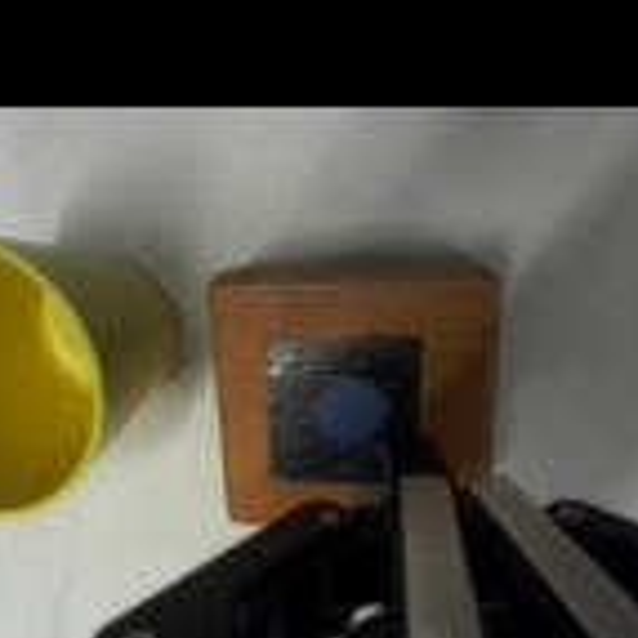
what is distance of the spot at [189, 484] to the camera
Answer in a sentence.

The spot at [189, 484] lies at roughly 215 mm from the camera.

Estimate the camera's range to the block at [354, 412]. Answer in a sentence.

In this image, the depth of the block at [354, 412] is roughly 162 mm.

In this photo, does the spot at [176, 368] lie less than 300 mm from the point the shot was taken from? Write 1 for yes and 0 for no.

1

